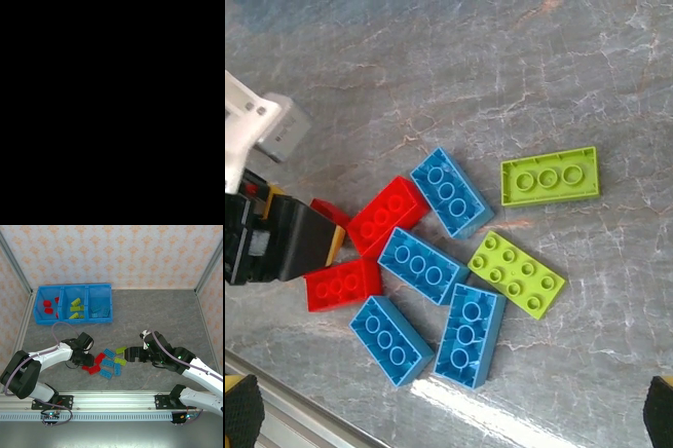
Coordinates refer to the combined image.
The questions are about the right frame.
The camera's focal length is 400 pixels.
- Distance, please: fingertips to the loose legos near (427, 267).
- 0.199 m
